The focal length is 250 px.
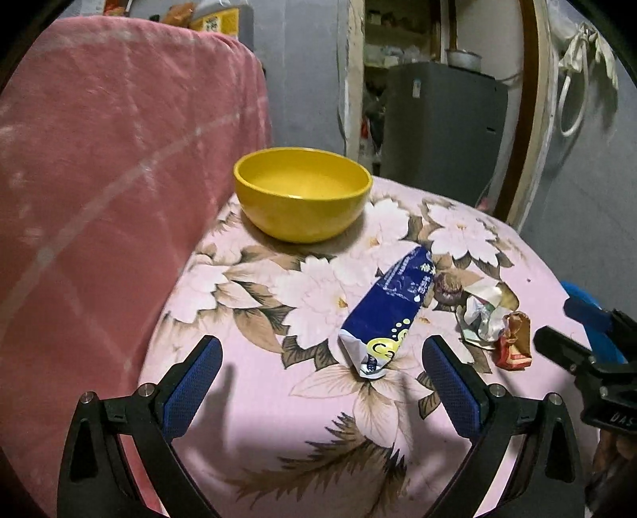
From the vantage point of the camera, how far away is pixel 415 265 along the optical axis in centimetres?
20.7

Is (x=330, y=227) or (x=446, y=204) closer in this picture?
(x=330, y=227)

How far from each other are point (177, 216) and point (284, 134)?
484 mm

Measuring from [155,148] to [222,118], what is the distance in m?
0.14

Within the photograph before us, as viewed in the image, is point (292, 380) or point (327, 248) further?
point (327, 248)

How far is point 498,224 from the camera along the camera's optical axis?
0.973ft

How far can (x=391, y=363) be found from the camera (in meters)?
0.15

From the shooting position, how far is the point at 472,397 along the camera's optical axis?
0.202 feet

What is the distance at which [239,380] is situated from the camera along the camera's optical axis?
4.95 inches

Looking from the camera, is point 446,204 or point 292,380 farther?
point 446,204

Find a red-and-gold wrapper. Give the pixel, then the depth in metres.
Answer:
(516, 343), 0.139 metres

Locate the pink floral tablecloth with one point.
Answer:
(279, 399)

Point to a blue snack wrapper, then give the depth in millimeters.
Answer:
[392, 311], 173 millimeters

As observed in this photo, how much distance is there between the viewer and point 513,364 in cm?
13.6

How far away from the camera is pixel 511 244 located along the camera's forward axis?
251 mm

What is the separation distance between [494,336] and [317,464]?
16.1 cm

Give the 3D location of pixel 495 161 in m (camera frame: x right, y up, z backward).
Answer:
(0.885, 0.539, -0.913)

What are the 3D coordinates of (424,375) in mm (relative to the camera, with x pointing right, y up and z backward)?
(68, -70, -139)

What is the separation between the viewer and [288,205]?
0.18m

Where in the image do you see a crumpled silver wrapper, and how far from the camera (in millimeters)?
[484,315], 163 millimeters

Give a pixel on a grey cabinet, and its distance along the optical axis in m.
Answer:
[442, 128], 0.832 m

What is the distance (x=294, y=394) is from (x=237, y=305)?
73 mm

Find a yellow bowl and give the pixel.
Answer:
(303, 191)
